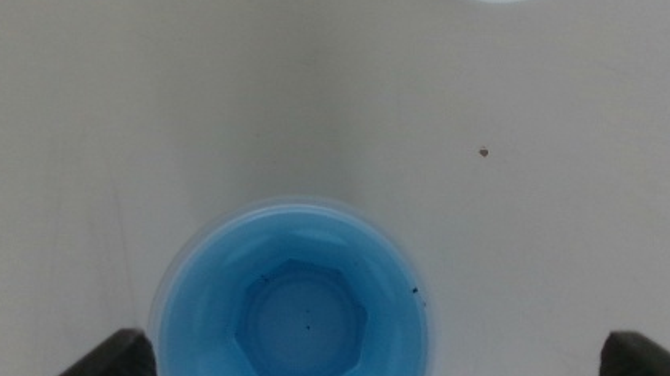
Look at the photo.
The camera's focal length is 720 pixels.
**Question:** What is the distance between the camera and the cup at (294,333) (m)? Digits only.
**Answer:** 0.244

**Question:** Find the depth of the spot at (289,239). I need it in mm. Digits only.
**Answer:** 249

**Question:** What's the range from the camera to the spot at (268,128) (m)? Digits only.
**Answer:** 0.257

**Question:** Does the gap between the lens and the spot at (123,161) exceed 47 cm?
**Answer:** no

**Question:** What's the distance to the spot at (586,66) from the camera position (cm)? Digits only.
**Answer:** 26.5

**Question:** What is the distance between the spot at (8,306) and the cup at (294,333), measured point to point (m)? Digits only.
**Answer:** 0.097

